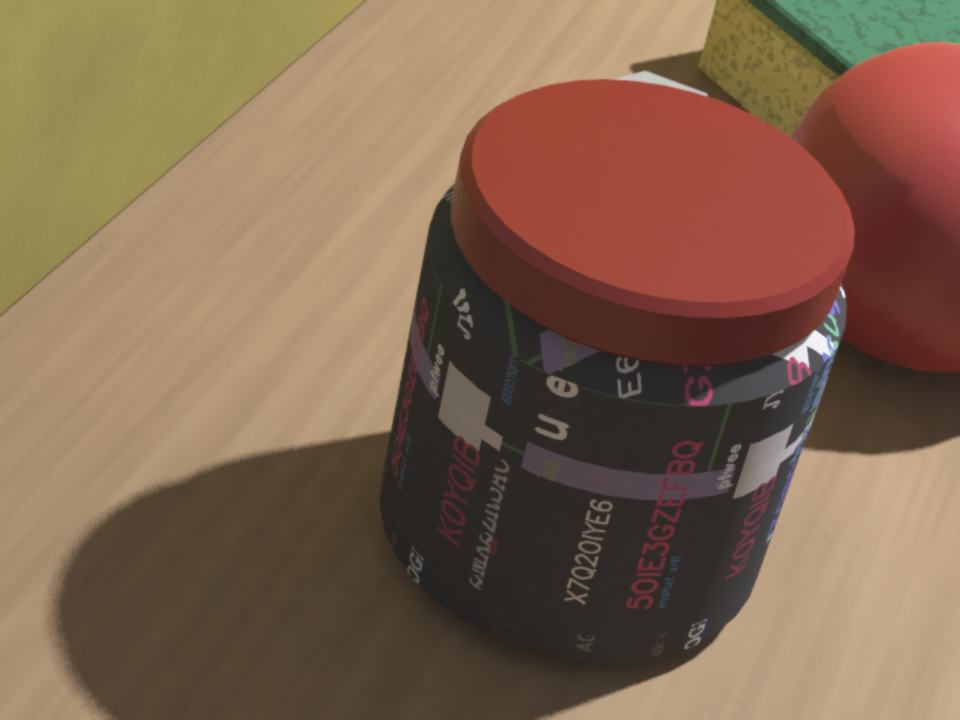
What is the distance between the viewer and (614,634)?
434 millimetres

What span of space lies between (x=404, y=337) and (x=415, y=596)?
87 mm

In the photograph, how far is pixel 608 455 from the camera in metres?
0.403

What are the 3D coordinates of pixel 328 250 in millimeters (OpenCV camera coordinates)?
(-38, -28, 542)

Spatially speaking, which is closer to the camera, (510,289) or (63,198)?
(510,289)

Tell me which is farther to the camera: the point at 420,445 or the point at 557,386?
the point at 420,445

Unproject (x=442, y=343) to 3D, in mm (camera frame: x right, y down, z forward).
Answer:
(-7, -3, 415)

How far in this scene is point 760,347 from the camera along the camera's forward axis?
39.8 cm

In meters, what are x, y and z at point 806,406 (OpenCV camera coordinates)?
(0.063, 0.009, 0.418)

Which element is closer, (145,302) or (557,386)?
(557,386)

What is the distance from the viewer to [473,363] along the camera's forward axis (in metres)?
0.408

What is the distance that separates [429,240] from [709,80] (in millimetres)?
237

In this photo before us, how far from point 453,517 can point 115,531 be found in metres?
0.075

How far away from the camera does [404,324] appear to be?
1.718ft

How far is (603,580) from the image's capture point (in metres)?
0.424

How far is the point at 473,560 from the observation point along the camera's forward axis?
431 millimetres

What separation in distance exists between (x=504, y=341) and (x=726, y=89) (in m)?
0.252

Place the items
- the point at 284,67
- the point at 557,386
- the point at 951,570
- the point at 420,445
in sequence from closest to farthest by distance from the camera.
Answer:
the point at 557,386, the point at 420,445, the point at 951,570, the point at 284,67

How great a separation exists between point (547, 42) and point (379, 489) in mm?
209

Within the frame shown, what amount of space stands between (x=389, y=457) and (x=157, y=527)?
0.051 m

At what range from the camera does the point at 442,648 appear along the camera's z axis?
1.452 feet

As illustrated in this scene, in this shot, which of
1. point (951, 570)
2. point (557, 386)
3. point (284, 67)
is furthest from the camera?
point (284, 67)

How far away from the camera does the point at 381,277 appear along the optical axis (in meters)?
0.537
